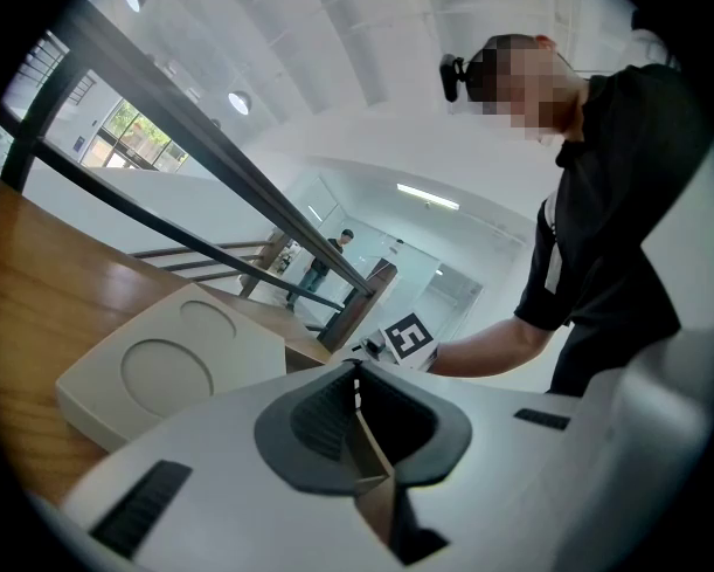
For the surface at (429, 267) versus the surface at (420, 163), the deeper object is the surface at (429, 267).
In camera coordinates, the surface at (452, 287) has a depth of 3.29 m.
The camera's distance to the surface at (309, 198) is greater than its distance to the surface at (295, 156) by 0.72 m.
